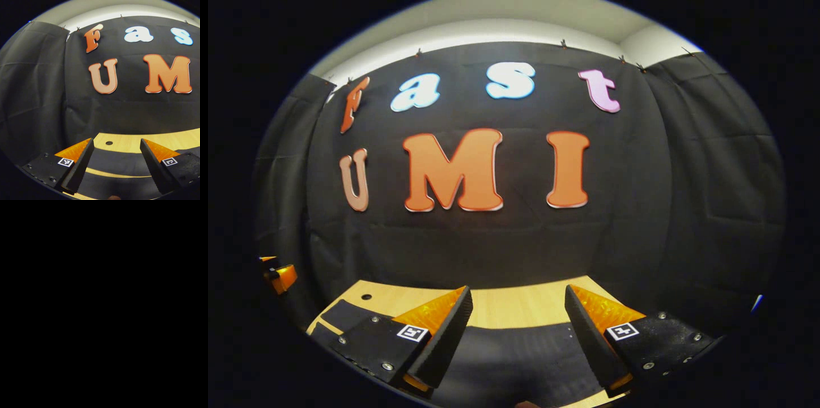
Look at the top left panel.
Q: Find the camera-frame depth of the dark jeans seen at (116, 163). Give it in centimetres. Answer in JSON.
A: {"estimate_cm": 35.6}
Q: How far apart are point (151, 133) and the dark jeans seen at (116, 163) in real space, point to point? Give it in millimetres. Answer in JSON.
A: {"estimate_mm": 450}
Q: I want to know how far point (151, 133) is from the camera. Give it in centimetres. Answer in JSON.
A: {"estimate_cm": 62.3}
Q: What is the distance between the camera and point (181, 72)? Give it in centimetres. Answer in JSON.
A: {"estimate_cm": 41.4}
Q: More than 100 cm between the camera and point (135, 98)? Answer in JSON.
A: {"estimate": false}
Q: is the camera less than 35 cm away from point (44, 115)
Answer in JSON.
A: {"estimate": false}
